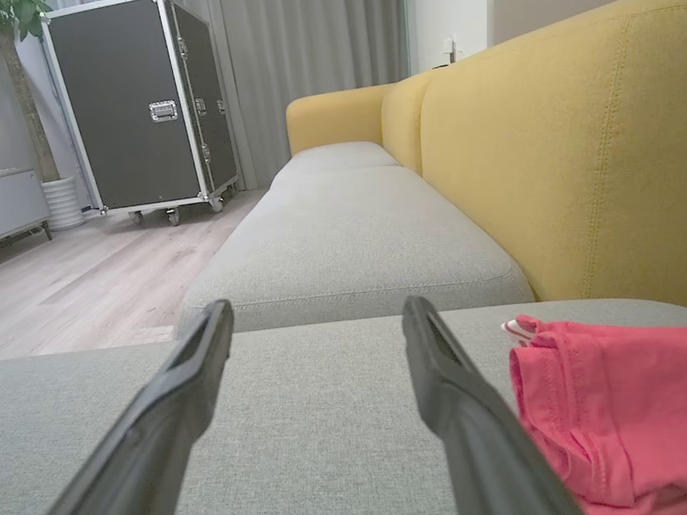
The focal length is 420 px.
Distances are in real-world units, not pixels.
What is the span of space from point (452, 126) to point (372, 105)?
1653mm

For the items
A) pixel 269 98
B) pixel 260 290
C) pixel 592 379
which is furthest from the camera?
pixel 269 98

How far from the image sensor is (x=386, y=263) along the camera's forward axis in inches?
25.81

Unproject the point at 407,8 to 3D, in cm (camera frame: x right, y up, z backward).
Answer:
(46.7, 183.6, -320.1)

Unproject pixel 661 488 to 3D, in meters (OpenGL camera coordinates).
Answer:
(0.136, -0.099, -0.179)

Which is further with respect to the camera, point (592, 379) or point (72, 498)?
point (592, 379)

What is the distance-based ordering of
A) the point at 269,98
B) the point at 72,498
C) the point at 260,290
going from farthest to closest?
the point at 269,98, the point at 260,290, the point at 72,498

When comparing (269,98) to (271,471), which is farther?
(269,98)

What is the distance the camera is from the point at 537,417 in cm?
22.1

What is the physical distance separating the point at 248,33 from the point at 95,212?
6.451 ft

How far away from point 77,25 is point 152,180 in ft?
3.018

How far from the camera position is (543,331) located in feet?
0.801

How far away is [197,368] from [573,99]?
0.611 metres

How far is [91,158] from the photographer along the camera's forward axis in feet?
8.196

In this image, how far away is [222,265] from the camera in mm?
737

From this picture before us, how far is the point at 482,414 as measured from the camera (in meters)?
0.072

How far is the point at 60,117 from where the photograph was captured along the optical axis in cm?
336.4

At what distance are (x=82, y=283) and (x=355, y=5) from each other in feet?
9.318

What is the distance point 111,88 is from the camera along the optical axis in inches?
93.60

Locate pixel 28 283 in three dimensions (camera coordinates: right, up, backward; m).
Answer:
(-1.534, -0.122, -1.913)

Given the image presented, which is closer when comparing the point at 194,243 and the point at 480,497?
the point at 480,497

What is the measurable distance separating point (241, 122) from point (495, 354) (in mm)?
3553

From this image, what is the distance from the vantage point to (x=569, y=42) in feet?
1.942
